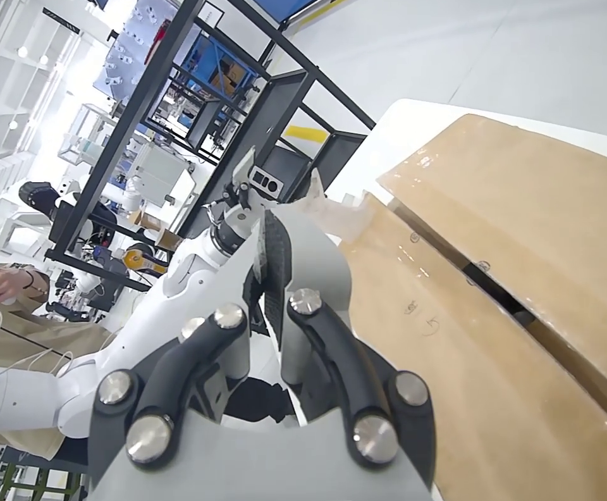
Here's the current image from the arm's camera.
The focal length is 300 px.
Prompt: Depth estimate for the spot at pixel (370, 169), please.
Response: The depth is 59.4 centimeters.

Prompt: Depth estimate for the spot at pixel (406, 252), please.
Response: The depth is 31.3 centimeters.

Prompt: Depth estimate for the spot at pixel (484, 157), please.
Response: The depth is 28.5 centimeters.

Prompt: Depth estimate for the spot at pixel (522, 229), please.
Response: The depth is 23.7 centimeters.

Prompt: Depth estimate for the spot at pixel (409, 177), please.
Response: The depth is 33.5 centimeters.

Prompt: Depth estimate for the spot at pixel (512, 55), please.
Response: The depth is 104.6 centimeters.

